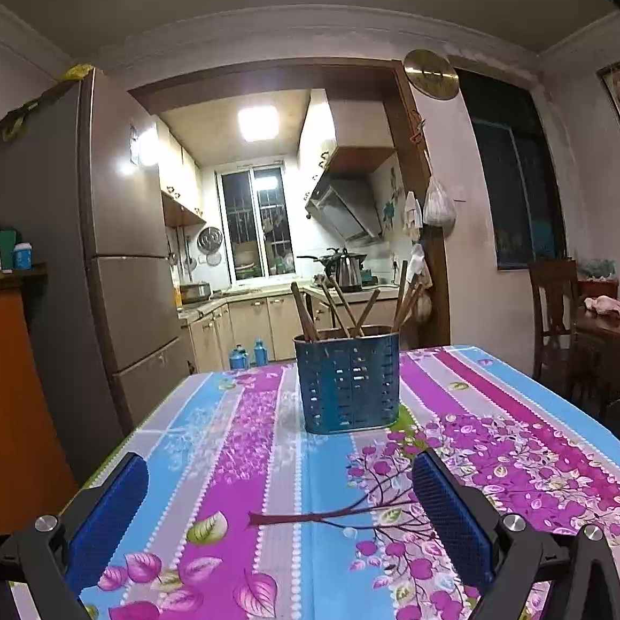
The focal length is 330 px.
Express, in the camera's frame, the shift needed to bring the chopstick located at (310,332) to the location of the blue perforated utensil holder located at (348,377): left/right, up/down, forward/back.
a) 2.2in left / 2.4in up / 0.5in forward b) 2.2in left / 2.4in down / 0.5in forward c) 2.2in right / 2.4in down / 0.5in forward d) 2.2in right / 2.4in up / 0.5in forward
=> c)
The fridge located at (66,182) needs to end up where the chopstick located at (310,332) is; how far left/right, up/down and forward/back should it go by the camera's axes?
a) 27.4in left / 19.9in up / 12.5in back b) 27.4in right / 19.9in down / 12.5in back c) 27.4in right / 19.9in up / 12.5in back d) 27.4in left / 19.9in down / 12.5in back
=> b)
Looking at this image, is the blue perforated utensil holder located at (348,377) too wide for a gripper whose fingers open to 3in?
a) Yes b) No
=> a)
